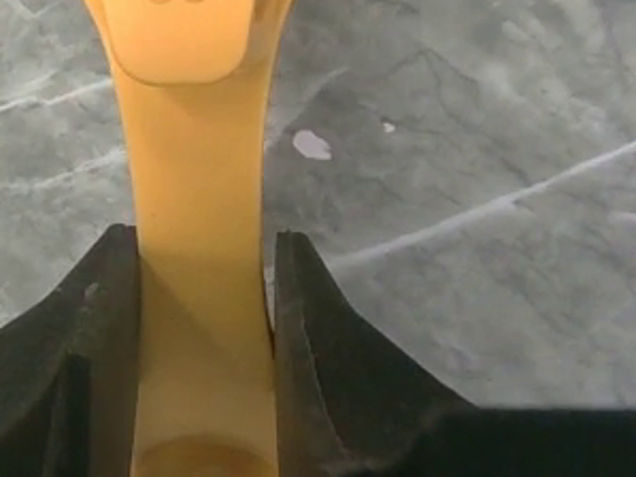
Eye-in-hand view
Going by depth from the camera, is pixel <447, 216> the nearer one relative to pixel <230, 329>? no
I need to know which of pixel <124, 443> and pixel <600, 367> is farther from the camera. pixel <600, 367>
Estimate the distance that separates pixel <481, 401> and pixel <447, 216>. 1.7 inches
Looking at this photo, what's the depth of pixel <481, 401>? 8.2 inches
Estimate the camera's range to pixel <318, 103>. 7.1 inches
